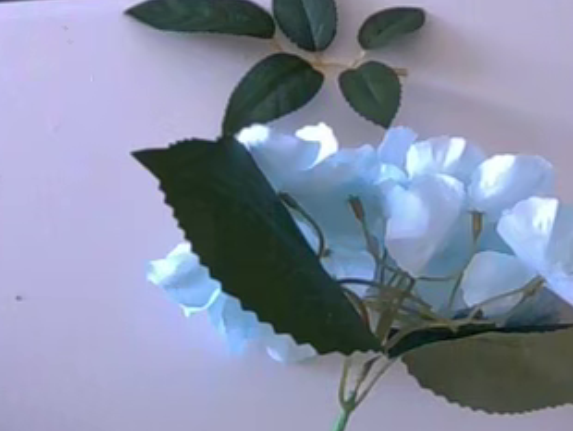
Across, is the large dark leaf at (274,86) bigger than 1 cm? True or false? True.
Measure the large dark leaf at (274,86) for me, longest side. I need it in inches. I'd put the large dark leaf at (274,86) at 1.9 in.
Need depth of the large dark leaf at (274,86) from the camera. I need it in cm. Its depth is about 35.4 cm.
